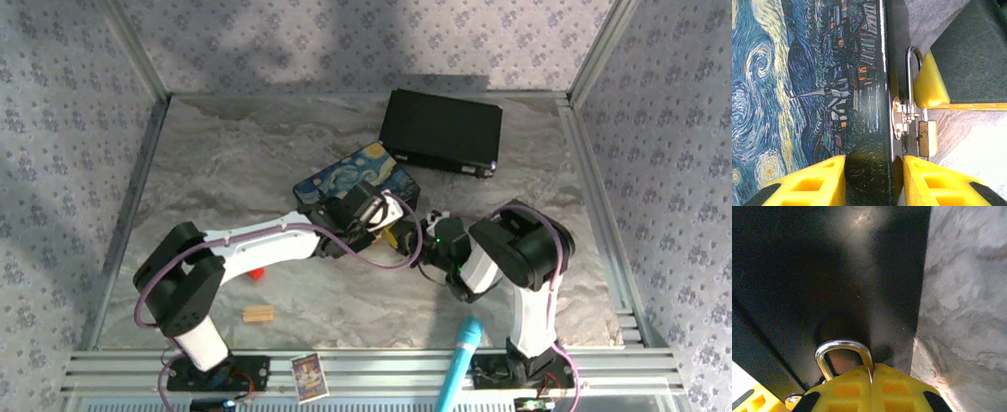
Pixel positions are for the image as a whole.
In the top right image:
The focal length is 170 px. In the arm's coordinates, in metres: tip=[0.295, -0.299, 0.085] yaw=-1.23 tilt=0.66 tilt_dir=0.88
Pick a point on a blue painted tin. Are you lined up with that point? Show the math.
Blue painted tin: pixel (796, 85)
Going straight down, the gripper lands at: (872, 165)
Offset right in the picture ≈ -0.052 m
Offset up in the picture ≈ 0.048 m
Picture right, in the arm's axes = (cos(yaw), sin(yaw)) = (cos(-1.23), sin(-1.23)) = (0.334, -0.942)
Picture up, in the arm's axes = (-sin(yaw), cos(yaw)) = (0.942, 0.334)
Move = offset right × picture right + offset up × picture up = -0.052 × (0.334, -0.942) + 0.048 × (0.942, 0.334) = (0.028, 0.065) m
Target = tip + move = (0.295, -0.299) + (0.028, 0.065) = (0.323, -0.234) m
Length of the move = √(0.028² + 0.065²) = 0.071 m
Lined up (within 0.02 m)? 0.071 ≥ 0.02, so no
